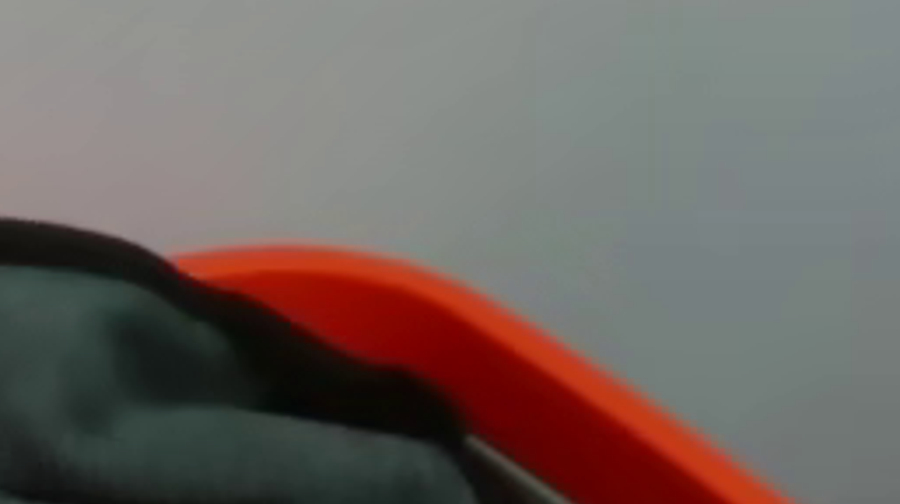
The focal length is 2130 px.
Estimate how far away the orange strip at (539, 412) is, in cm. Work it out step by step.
Real span ~ 2.4 cm
Edges: (511, 456), (577, 353)
Span in the image = sqrt((577 - 511)**2 + (456 - 353)**2) = 122 px
Distance = focal length * real span / span in the image = 2130 * 2.4 / 122 = 41.9 cm
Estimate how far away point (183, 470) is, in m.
0.366
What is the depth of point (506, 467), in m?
0.408
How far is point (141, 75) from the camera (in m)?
0.402
